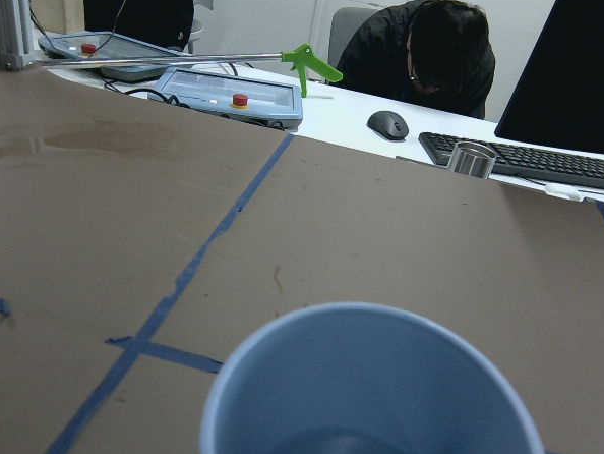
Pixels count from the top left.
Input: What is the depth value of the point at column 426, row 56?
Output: 121.0 cm
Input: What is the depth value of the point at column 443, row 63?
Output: 119.9 cm
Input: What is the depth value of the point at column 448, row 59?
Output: 119.0 cm
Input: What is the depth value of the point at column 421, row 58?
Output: 122.4 cm
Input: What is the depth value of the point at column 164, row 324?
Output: 30.0 cm
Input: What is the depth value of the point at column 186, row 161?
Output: 50.1 cm
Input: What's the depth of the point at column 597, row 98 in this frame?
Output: 62.5 cm
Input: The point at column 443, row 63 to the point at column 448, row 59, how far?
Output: 1.6 cm
